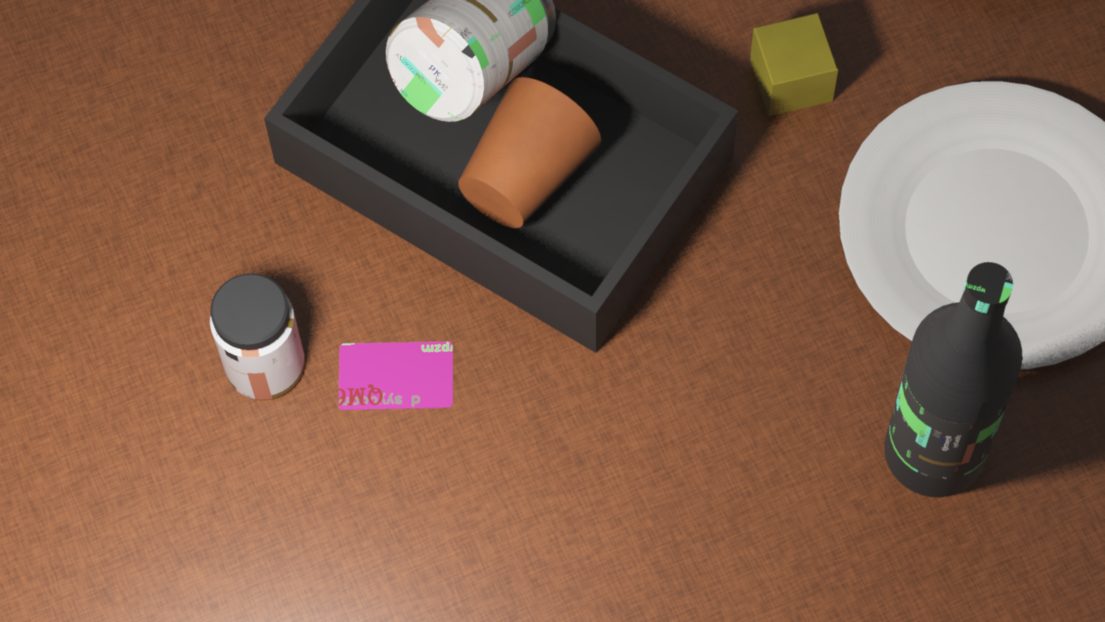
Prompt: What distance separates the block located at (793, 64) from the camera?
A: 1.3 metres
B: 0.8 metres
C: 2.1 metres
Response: C

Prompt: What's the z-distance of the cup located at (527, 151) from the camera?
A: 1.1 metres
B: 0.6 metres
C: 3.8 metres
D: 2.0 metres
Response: D

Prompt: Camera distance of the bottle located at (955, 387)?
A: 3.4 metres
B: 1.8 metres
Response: B

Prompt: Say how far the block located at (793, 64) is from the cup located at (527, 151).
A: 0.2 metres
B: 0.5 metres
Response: A

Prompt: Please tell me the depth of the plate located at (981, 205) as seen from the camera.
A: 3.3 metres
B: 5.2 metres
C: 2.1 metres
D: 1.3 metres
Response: C

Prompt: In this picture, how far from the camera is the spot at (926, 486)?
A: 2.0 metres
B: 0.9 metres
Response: A

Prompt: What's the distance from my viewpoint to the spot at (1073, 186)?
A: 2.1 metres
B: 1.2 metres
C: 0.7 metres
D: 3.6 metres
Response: A

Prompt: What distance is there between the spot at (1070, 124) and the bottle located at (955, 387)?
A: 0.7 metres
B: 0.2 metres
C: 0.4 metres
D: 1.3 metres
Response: C

